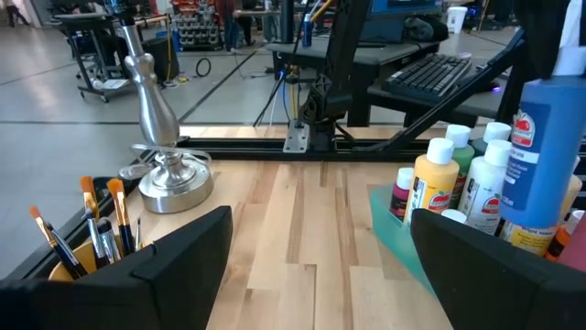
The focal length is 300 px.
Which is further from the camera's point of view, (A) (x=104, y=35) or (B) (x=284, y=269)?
(A) (x=104, y=35)

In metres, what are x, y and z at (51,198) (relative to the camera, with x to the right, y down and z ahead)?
(-1.661, 0.208, 1.998)

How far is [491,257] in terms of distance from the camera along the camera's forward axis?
0.226ft

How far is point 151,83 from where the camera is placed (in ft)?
1.476

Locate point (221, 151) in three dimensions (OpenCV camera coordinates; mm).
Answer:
(-166, -36, 662)

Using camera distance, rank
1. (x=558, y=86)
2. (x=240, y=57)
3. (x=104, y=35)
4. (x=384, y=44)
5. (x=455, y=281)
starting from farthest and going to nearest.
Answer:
(x=240, y=57) > (x=104, y=35) > (x=384, y=44) > (x=558, y=86) > (x=455, y=281)

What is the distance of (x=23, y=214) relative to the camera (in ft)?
6.149

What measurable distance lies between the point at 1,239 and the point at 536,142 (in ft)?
7.891

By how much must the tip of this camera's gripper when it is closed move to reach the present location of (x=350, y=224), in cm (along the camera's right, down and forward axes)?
(7.6, 7.0, 36.1)

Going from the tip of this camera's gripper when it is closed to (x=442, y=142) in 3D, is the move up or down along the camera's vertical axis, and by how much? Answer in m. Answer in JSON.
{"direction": "up", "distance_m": 0.048}

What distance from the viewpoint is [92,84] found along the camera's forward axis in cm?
364.4

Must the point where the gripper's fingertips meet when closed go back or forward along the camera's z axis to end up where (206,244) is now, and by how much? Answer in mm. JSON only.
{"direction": "back", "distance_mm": 26}

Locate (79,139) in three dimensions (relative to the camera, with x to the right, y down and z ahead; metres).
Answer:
(-2.033, -0.263, 2.759)

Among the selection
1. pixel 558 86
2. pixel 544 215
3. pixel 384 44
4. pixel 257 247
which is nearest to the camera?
pixel 558 86

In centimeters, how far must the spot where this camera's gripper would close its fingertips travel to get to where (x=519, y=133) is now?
26.6

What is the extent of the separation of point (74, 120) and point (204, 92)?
1449mm

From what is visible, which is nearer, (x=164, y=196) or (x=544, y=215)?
(x=544, y=215)

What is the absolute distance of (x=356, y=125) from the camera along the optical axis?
94.7 centimetres

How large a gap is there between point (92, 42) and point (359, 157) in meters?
4.274

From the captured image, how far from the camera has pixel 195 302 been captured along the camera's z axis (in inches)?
3.08

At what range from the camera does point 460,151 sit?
1.232ft

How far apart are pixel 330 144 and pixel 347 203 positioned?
16.9cm

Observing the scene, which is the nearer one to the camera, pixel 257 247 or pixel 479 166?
pixel 479 166

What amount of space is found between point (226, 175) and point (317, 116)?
217mm

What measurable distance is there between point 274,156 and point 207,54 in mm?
5338

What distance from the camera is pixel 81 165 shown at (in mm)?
2368

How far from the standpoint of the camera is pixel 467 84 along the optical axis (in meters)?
0.538
